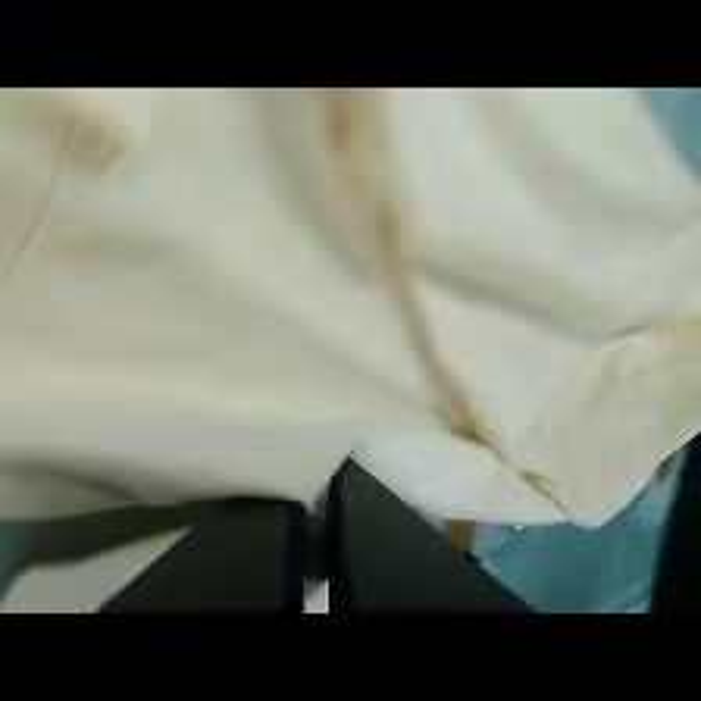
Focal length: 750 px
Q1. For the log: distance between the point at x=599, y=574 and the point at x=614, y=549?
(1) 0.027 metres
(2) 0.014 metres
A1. 1

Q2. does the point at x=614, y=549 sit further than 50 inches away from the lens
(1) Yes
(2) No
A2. 2

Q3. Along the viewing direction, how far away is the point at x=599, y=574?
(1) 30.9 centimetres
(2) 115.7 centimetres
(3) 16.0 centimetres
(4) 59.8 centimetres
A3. 4

